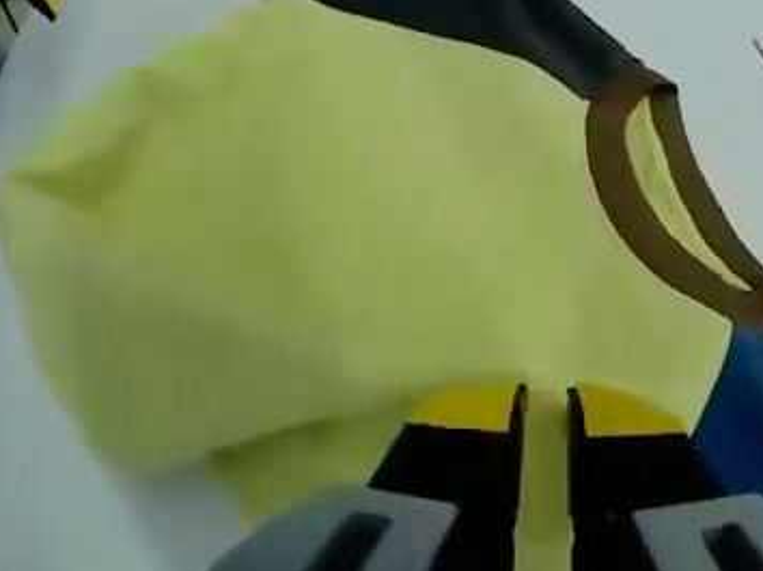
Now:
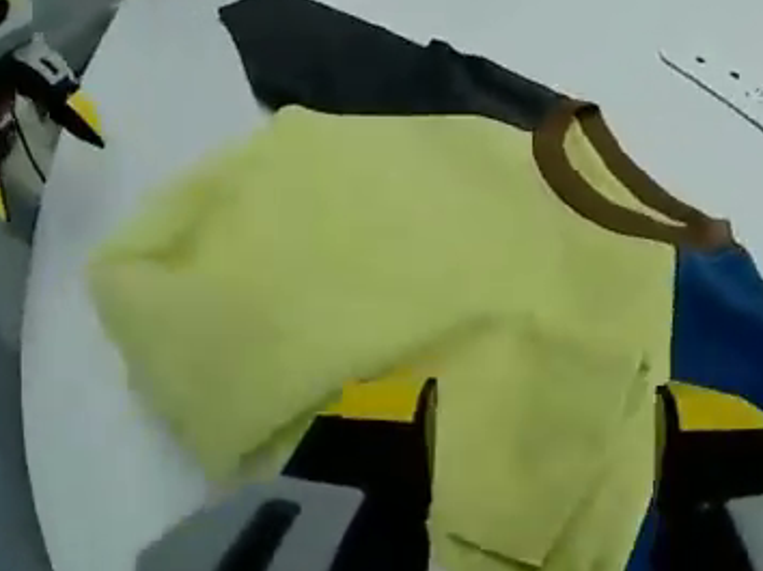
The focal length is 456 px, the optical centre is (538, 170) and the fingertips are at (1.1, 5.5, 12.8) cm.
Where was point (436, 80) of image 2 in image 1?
out of view
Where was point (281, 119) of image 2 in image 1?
[277, 7]
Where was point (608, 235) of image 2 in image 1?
[654, 282]
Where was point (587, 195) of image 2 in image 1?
[640, 214]
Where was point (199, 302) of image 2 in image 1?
[120, 254]
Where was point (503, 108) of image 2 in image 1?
[558, 58]
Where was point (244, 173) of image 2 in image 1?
[210, 75]
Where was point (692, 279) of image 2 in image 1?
[739, 369]
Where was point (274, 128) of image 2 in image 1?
[264, 18]
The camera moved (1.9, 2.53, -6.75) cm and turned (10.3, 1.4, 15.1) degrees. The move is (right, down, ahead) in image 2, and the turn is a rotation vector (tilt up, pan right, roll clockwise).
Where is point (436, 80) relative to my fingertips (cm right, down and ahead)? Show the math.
In image 1: out of view, so can't triangulate
Depth by eye ~ 31.1 cm
Right of the camera ~ -7.2 cm
Down from the camera ~ -6.4 cm
From the fingertips = (right, down, depth) - fingertips = (-7.2, -6.4, 31.1) - (1.1, 5.5, 12.8) = (-8.3, -11.9, 18.3) cm
Would closing now pinch that exact spot? no
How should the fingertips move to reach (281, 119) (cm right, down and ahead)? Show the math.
In image 1: (277, 7)
Lens distortion: too large to triangulate
Depth by eye ~ 27.1 cm
Right of the camera ~ -17.4 cm
Down from the camera ~ -3.5 cm
From the fingertips = (right, down, depth) - fingertips = (-17.4, -3.5, 27.1) - (1.1, 5.5, 12.8) = (-18.5, -9.0, 14.3) cm
Would closing now pinch that exact spot? no
